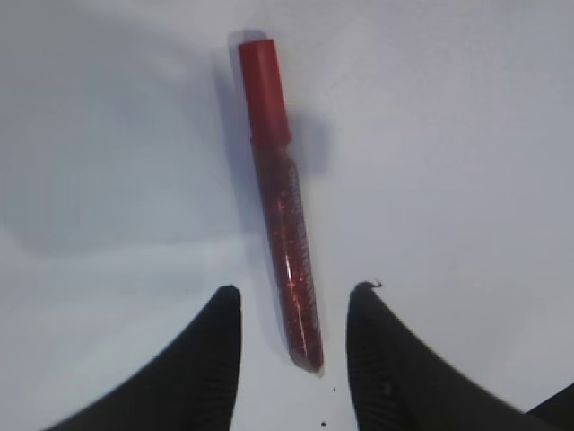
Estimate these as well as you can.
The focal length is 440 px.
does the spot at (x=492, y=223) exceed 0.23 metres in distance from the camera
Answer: nope
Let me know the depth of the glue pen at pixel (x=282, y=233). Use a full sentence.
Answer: From the viewpoint of this photo, the glue pen at pixel (x=282, y=233) is 0.157 metres away.
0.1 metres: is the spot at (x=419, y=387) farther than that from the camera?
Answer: nope
